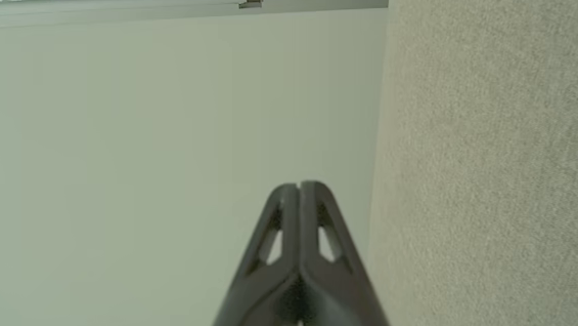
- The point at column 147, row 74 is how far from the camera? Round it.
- 33 inches
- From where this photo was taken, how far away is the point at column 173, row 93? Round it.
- 34 inches
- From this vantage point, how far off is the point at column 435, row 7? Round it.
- 13 inches
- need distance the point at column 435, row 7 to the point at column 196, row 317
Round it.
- 39 inches
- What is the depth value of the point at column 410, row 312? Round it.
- 16 inches
